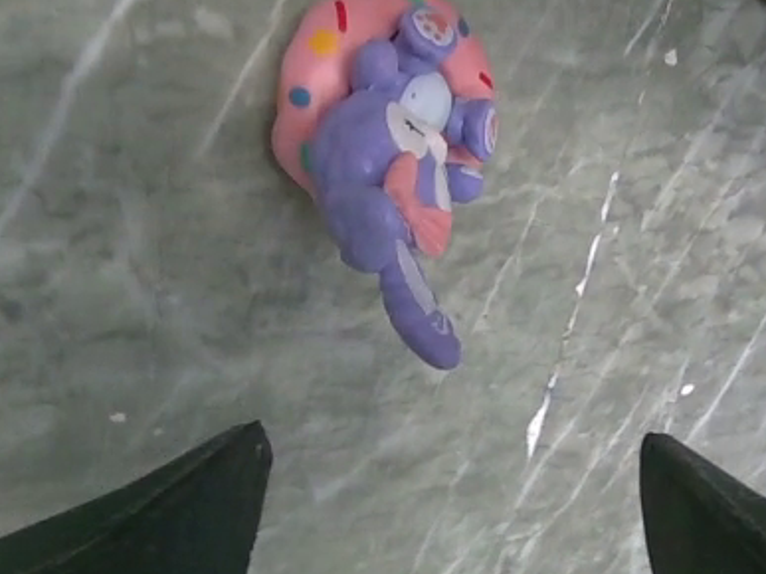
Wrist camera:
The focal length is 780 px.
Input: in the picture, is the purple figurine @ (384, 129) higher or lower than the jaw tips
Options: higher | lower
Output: higher
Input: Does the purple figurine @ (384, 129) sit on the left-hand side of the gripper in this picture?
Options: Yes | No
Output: Yes
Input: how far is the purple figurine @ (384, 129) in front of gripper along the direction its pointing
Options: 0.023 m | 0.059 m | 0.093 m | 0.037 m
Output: 0.059 m
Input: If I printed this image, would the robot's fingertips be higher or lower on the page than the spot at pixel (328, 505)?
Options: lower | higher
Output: higher
